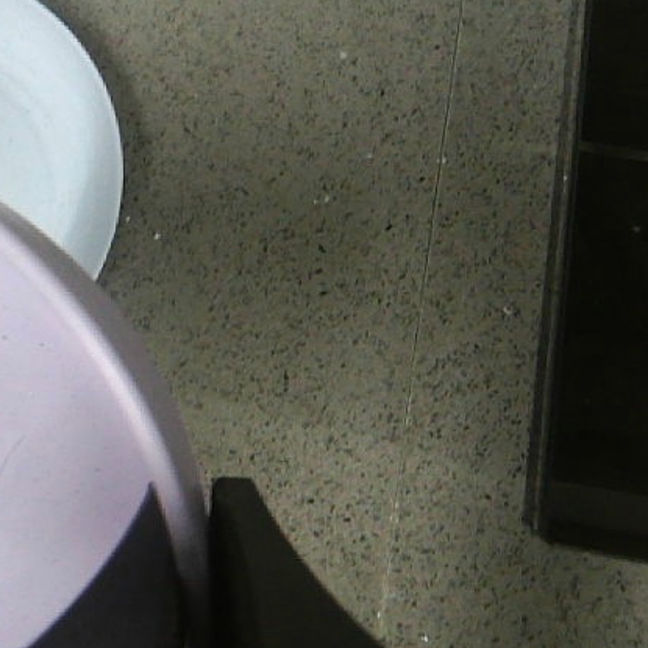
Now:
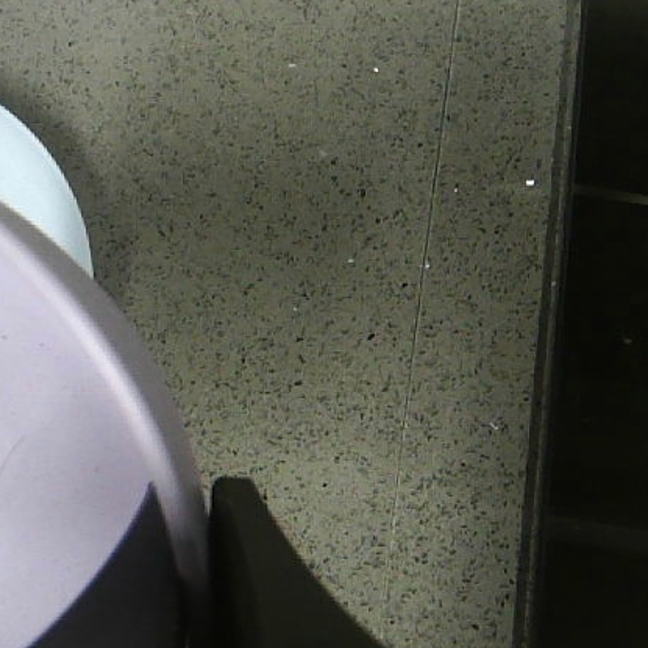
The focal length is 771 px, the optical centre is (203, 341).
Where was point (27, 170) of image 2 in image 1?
[58, 64]
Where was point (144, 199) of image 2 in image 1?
[170, 97]
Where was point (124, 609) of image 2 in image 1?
on the gripper
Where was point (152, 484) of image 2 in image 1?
on the gripper
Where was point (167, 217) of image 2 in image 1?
[192, 115]
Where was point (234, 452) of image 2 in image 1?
[257, 333]
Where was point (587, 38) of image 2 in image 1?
out of view
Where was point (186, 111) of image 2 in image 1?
[211, 15]
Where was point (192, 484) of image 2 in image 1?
on the gripper
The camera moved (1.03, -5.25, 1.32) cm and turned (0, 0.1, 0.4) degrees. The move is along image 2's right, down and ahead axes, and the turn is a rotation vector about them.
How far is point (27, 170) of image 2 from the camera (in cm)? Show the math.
In image 1: (58, 64)
Lens distortion: small
Without the rotation = (58, 64) rotated by (0, -0.1, -0.4) degrees = (55, 65)
Disparity in y = 65 - 170 = -105 px
Pixels from centre = 65 - 341 = -276 px
Depth = (focal length * move down - pixels from centre * move ahead) / disparity = (771 * (-5.25) - (-276) * 1.32) / (-105) = (-4047.75 - (-364.32)) / (-105) = -3683.43 / (-105) = 35.1 cm
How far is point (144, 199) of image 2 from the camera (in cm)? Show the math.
In image 1: (170, 97)
Lens distortion: small
Without the rotation = (170, 97) rotated by (0, -0.1, -0.4) degrees = (167, 97)
Disparity in y = 97 - 199 = -102 px
Pixels from centre = 97 - 341 = -244 px
Depth = (focal length * move down - pixels from centre * move ahead) / disparity = (771 * (-5.25) - (-244) * 1.32) / (-102) = (-4047.75 - (-322.08)) / (-102) = -3725.67 / (-102) = 36.5 cm
